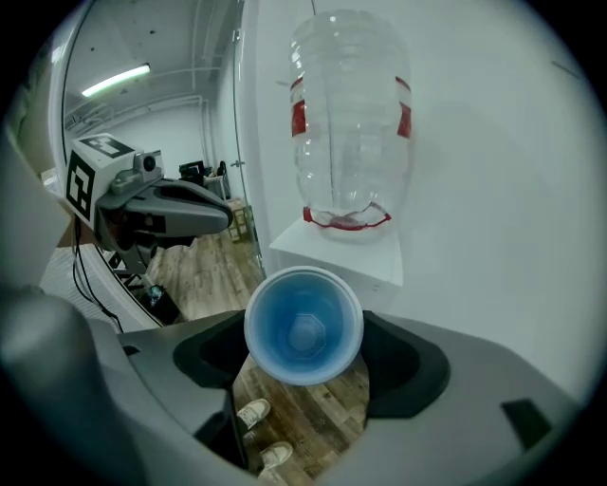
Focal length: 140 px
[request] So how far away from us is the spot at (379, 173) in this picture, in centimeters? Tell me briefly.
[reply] Along the camera's viewing axis, the spot at (379, 173) is 25.8 cm out.
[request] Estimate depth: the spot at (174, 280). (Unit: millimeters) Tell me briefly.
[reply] From the lens, the spot at (174, 280) is about 1242 mm away.
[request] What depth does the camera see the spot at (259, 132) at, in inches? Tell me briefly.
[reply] The spot at (259, 132) is at a depth of 21.9 in.
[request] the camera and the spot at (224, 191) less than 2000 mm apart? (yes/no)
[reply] No.
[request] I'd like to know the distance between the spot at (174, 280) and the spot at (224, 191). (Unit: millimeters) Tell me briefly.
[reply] The estimated distance from the spot at (224, 191) to the spot at (174, 280) is 2463 mm.
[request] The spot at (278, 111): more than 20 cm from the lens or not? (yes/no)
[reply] Yes.
